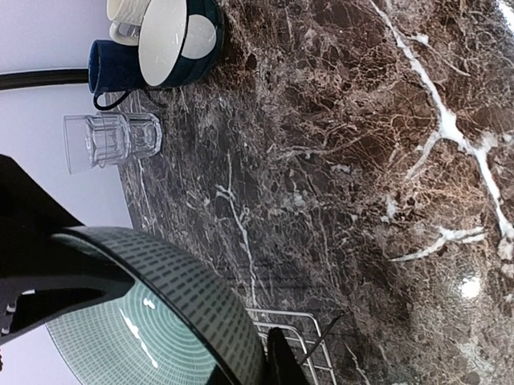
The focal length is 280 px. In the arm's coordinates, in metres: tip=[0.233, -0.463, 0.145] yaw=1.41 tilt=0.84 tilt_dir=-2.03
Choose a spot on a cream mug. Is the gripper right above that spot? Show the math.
Cream mug: at (122, 11)
Spot straight below the gripper: (385, 243)
Gap right in the picture ≈ -0.265 m
Gap up in the picture ≈ 0.240 m
Picture right, in the arm's axes = (cos(yaw), sin(yaw)) = (cos(1.41), sin(1.41)) = (0.160, 0.987)
Picture up, in the arm's axes = (-sin(yaw), cos(yaw)) = (-0.987, 0.160)
Move = gap right × picture right + gap up × picture up = -0.265 × (0.160, 0.987) + 0.240 × (-0.987, 0.160) = (-0.279, -0.223) m
Target = tip + move = (0.233, -0.463) + (-0.279, -0.223) = (-0.046, -0.686) m
Length of the move = √((-0.279)² + (-0.223)²) = 0.357 m
Lined up (within 0.02 m)? 0.357 ≥ 0.02, so no
